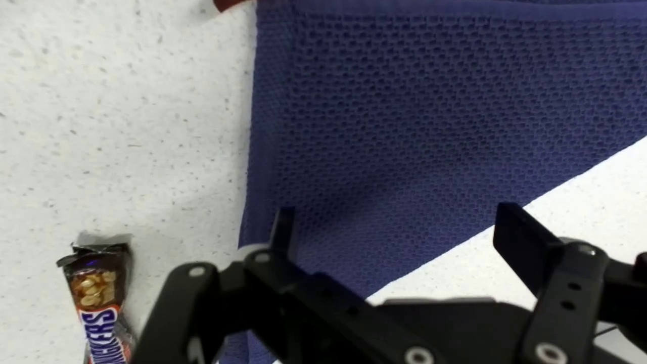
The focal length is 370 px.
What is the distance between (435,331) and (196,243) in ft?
0.578

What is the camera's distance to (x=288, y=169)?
0.191 metres

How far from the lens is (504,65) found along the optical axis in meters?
0.188

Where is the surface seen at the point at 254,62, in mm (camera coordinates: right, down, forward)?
(-31, -53, 163)

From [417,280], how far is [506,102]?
165 millimetres

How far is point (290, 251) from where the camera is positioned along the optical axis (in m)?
0.133

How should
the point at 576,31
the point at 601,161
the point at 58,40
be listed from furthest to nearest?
the point at 601,161
the point at 576,31
the point at 58,40

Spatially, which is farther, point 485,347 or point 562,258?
point 562,258

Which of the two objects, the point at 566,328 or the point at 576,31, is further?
the point at 576,31

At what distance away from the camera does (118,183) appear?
190 mm

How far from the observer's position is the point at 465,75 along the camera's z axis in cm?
18.6

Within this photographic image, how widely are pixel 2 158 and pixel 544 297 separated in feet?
0.720

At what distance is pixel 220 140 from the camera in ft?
0.606

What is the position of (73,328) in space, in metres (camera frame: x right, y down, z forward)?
(-0.175, 0.101, 0.257)

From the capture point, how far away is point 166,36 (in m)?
0.150

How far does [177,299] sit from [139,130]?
106mm

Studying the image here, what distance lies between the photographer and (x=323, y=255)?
24.0 centimetres

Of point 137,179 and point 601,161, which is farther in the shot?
point 601,161

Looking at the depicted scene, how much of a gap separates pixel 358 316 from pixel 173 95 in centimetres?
13.2

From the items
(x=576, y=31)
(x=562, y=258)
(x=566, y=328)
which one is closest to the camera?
(x=566, y=328)

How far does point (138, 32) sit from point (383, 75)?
0.345 feet

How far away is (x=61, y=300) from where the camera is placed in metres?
0.237

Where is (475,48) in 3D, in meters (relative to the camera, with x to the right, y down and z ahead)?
(0.072, -0.064, 0.178)
